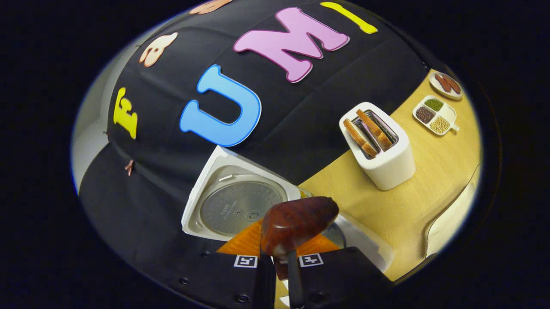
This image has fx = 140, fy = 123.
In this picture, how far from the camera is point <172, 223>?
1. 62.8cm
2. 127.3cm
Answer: 1. 62.8cm
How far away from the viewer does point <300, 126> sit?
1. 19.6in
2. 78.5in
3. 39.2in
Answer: 1. 19.6in
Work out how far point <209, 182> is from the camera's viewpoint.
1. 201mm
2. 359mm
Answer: 1. 201mm
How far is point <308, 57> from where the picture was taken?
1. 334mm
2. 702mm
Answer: 1. 334mm
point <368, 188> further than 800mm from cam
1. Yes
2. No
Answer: 2. No
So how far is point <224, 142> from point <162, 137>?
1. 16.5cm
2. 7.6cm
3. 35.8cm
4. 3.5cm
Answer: 3. 35.8cm
